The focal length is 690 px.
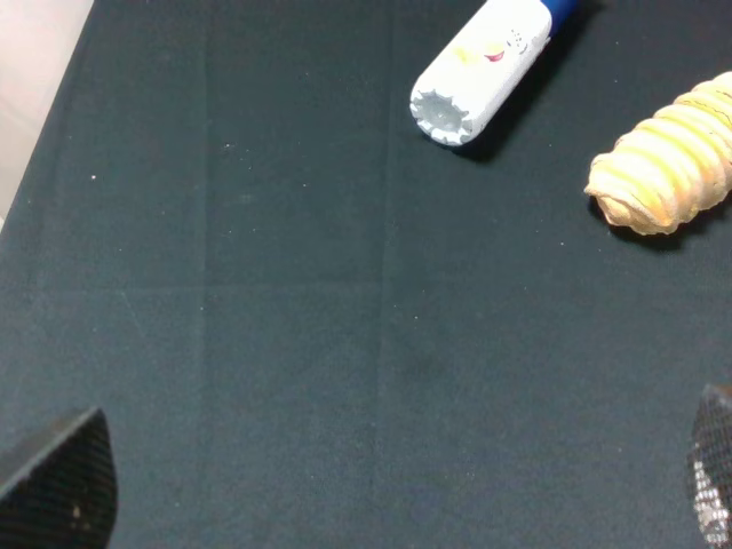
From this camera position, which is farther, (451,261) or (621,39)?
(621,39)

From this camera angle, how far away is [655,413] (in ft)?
1.13

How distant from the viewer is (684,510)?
0.32m

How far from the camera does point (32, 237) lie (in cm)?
38.9

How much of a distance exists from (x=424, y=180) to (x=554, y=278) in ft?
0.31

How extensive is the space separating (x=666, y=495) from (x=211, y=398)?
0.22 meters

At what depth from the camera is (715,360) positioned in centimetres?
35.8

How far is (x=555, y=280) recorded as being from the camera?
0.38m

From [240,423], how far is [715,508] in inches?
10.11

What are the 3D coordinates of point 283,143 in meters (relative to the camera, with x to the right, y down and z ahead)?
(-0.055, -0.083, 0.425)

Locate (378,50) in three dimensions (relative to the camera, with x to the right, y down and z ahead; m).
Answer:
(0.004, -0.152, 0.466)

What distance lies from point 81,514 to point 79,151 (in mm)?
355

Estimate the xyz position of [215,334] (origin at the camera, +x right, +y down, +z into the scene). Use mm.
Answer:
(-81, 29, 361)

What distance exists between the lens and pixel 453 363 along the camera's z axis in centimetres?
35.5

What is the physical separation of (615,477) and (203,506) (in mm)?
192

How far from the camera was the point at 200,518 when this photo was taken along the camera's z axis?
316 mm

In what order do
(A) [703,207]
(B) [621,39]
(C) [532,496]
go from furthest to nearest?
1. (B) [621,39]
2. (A) [703,207]
3. (C) [532,496]

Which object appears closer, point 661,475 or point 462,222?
point 661,475

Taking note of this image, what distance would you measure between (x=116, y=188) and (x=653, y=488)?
328mm

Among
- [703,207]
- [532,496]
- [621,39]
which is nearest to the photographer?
[532,496]

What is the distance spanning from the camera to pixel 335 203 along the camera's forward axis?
1.324 feet

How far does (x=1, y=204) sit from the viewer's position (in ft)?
1.33

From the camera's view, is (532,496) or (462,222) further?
(462,222)
